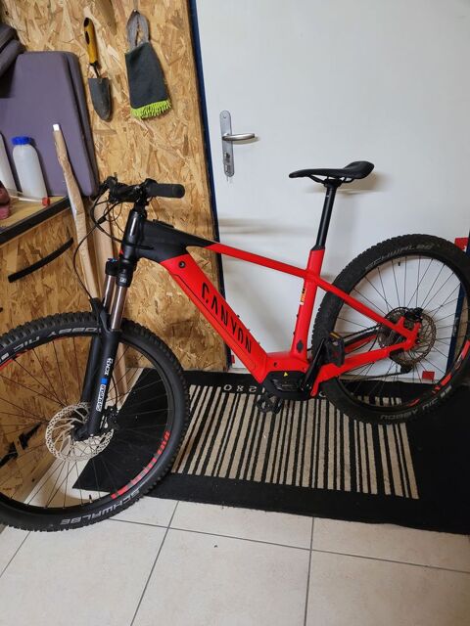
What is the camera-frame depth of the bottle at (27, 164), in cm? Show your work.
Edges: (20, 136), (37, 200)
Real span across the line of sight ≈ 25.4 cm
Span in the image = √((37 - 20)² + (200 - 136)²) = 66 px
Focal length ≈ 470 px
Depth = focal length · real span / span in the image = 470 · 25.4 / 66 = 180.9 cm
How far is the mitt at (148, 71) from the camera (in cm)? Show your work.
Edges: (135, 9), (153, 118)
Real span across the line of sight ≈ 38.5 cm
Span in the image = √((153 - 135)² + (118 - 9)²) = 110 px
Depth = focal length · real span / span in the image = 470 · 38.5 / 110 = 164.5 cm
